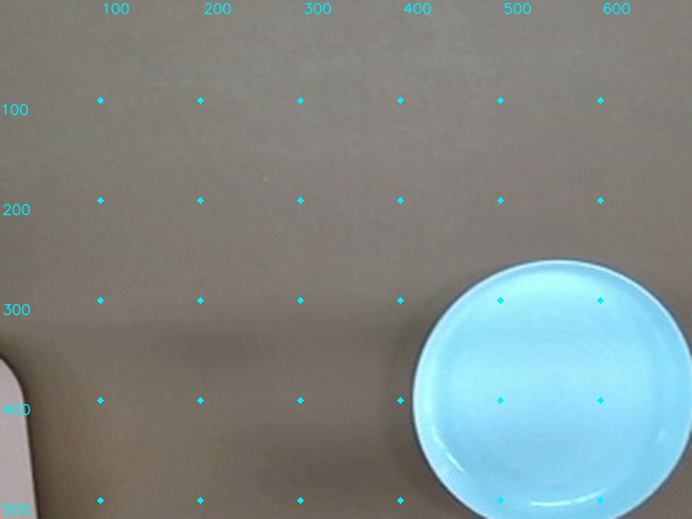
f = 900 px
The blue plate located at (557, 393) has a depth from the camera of 58 centimeters.
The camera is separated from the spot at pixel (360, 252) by 59 centimeters.
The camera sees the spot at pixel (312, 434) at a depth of 60 centimeters.
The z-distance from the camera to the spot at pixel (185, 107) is 59 centimeters.
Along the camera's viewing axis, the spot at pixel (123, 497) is 62 centimeters out.
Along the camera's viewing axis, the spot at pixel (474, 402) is 59 centimeters out.
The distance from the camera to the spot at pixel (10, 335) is 61 centimeters.
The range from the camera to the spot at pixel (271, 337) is 60 centimeters.
